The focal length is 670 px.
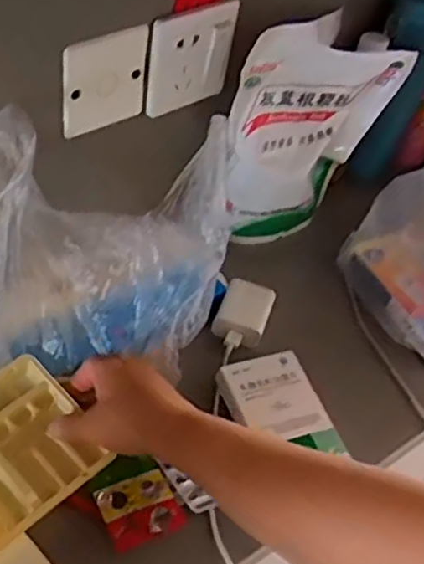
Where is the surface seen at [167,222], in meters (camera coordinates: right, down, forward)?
(-0.037, -0.046, 0.529)

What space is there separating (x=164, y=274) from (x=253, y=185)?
0.202 meters

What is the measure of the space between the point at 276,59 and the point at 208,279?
210mm

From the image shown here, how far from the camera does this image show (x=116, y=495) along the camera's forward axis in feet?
1.624

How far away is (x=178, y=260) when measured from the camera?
53.2 centimetres

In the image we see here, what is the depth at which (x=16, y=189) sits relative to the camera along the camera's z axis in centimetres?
48.6

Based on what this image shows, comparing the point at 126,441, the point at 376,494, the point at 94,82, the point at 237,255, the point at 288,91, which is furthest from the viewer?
the point at 237,255

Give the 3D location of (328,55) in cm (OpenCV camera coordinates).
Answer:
(9.5, -19.1, 61.8)

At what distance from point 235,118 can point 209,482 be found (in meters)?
0.361

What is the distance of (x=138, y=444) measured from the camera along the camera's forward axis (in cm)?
44.2

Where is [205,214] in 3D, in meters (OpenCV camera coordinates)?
(-0.007, -0.052, 0.539)

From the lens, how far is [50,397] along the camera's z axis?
1.730 ft

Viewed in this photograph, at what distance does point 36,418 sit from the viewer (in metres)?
0.510

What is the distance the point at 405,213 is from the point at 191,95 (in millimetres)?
238

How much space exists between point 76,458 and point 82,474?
0.017m

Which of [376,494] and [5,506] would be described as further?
[5,506]

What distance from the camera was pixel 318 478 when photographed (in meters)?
0.402

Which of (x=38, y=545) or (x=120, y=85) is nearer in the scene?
(x=38, y=545)

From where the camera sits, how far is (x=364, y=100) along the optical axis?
26.88 inches

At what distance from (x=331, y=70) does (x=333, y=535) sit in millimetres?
411

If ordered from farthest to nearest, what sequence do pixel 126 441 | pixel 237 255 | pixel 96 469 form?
pixel 237 255
pixel 96 469
pixel 126 441

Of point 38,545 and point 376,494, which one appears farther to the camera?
point 38,545

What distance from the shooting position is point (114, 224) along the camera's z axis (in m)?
0.536
